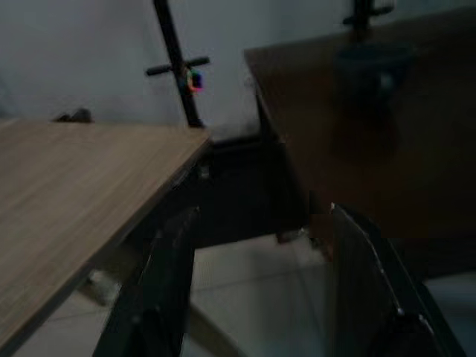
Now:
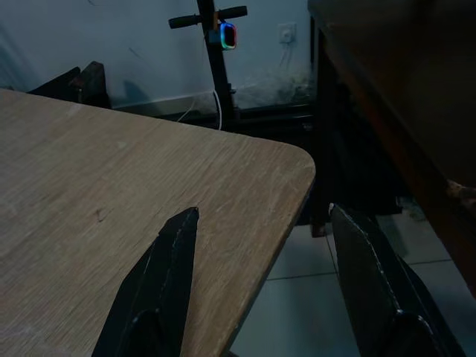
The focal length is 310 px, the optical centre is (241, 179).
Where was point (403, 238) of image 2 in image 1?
hidden
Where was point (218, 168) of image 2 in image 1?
[148, 145]
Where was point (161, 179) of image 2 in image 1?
[117, 153]
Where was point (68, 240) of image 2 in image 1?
[64, 181]
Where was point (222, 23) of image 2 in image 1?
[188, 70]
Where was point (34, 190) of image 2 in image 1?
[44, 166]
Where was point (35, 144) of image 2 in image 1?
[42, 146]
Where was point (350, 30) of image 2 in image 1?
[259, 70]
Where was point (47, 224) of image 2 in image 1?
[52, 177]
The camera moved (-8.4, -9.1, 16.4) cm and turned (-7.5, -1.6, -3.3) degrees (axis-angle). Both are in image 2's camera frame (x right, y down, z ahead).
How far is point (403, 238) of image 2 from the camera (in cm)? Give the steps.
In image 1: hidden, so can't triangulate
Depth by eye ≈ 94.3 cm
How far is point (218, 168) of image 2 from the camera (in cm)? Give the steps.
In image 1: (148, 145)
Lens distortion: small
Corrected for the turn = (148, 145) rotated by (7.5, 1.6, 3.3) degrees = (159, 98)
Disparity in y = 98 - 168 = -70 px
Pixels from centre = 98 - 179 = -81 px
Depth = (focal length · move down - pixels from centre · move ahead) / disparity = (310 · (-9.1) - (-81) · 16.4) / (-70) = (-2821 - (-1328.4)) / (-70) = -1492.6 / (-70) = 21.3 cm
